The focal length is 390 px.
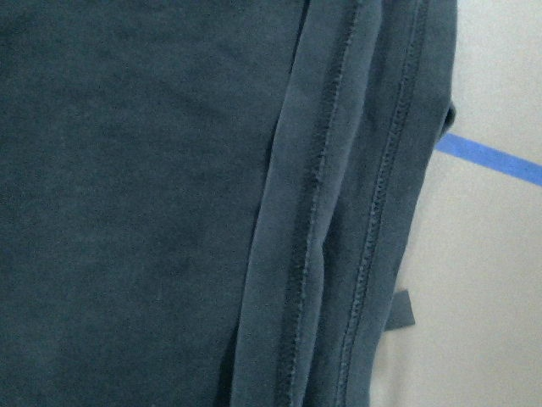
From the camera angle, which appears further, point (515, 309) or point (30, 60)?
point (515, 309)

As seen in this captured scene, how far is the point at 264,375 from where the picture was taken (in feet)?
0.500

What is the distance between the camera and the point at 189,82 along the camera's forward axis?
0.159 m

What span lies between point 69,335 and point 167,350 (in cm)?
3.5

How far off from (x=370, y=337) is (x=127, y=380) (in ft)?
0.320

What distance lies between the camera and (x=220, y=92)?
0.161m

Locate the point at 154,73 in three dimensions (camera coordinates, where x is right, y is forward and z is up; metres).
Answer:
(-0.047, 0.157, 0.052)

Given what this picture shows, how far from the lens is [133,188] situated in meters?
0.152

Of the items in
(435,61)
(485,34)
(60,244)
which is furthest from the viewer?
(485,34)

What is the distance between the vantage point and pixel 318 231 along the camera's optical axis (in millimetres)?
160

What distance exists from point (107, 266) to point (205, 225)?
3.9cm

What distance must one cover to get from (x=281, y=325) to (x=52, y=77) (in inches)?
5.16

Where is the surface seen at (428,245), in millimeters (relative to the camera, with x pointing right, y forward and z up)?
(71, 178, -20)

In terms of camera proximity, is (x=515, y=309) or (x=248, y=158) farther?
(x=515, y=309)

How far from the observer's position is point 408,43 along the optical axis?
0.560ft

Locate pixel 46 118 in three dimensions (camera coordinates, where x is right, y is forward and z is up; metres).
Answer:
(-0.086, 0.149, 0.032)

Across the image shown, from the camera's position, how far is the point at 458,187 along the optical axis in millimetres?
183

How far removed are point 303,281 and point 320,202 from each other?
0.033 metres

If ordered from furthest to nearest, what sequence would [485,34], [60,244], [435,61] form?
[485,34], [435,61], [60,244]

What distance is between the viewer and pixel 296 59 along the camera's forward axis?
16.6 cm

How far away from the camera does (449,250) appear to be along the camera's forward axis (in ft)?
0.589

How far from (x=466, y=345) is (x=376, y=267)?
0.059 meters
